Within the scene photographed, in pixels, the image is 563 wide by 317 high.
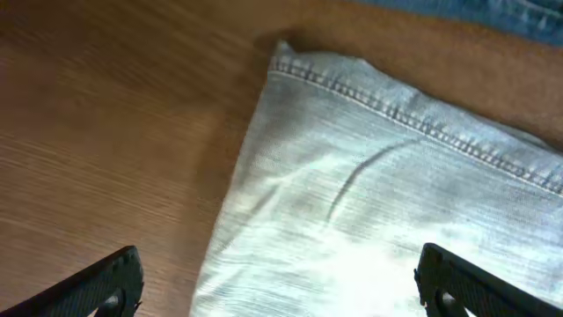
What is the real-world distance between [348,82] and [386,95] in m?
0.03

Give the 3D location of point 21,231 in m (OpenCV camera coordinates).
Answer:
(-0.159, 0.044, 0.172)

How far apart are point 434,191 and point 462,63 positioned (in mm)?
96

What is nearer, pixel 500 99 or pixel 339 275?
pixel 339 275

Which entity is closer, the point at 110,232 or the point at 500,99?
the point at 110,232

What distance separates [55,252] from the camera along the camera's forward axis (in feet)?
0.57

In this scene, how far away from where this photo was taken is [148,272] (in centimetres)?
17.5

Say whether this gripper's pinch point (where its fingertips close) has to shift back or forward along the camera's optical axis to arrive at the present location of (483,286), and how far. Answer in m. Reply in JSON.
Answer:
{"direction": "back", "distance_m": 0.029}

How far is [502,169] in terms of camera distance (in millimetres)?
186

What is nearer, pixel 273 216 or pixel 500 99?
pixel 273 216

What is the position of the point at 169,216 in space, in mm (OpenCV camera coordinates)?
(-71, 35, 177)

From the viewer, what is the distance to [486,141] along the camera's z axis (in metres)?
0.19

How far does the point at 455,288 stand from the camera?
0.08 meters

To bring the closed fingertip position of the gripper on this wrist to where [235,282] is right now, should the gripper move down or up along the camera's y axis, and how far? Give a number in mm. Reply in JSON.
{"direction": "down", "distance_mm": 39}

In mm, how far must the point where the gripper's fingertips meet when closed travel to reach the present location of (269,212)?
76

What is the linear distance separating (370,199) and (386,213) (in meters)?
0.01

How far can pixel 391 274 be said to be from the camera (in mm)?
175

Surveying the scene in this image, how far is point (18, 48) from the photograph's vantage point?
0.17 meters

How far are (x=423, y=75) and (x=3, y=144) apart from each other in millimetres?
274

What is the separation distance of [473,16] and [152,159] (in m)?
0.23

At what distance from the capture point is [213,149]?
181 millimetres

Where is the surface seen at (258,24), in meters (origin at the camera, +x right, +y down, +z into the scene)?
(-0.016, -0.089, 0.187)

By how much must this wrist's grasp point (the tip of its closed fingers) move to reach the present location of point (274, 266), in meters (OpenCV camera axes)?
(-0.004, 0.030, 0.074)

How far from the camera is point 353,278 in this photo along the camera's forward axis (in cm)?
17.4

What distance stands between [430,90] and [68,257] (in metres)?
0.26
